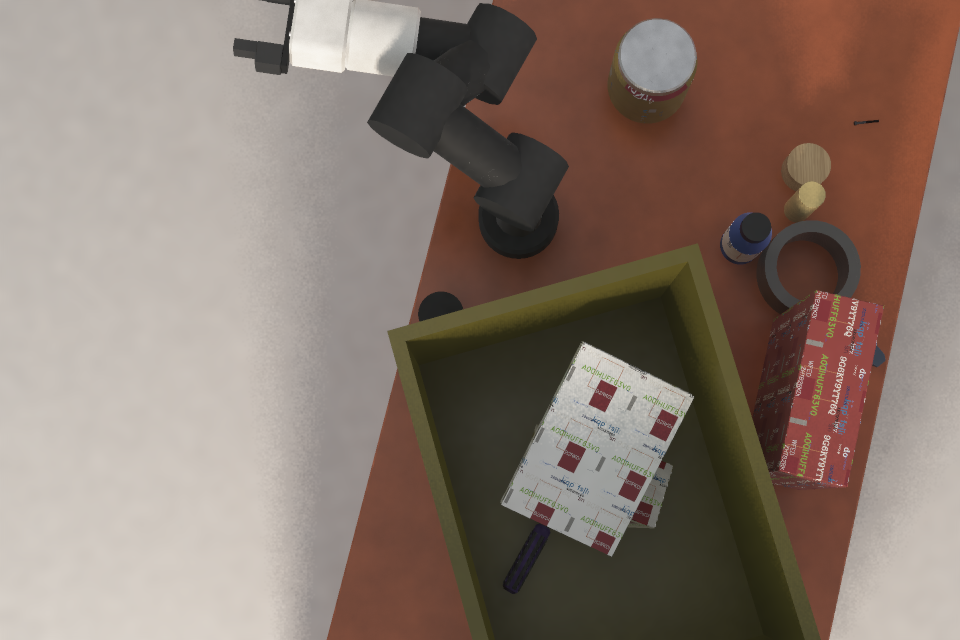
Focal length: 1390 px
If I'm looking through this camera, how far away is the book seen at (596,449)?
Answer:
1.35 meters
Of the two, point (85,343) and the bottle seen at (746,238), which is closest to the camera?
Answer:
The bottle seen at (746,238)
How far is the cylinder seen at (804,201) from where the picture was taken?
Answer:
1.44 meters
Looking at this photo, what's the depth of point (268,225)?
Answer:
2.17 meters
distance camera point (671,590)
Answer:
1.46 meters
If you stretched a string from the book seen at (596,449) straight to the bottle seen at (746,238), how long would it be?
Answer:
0.27 meters
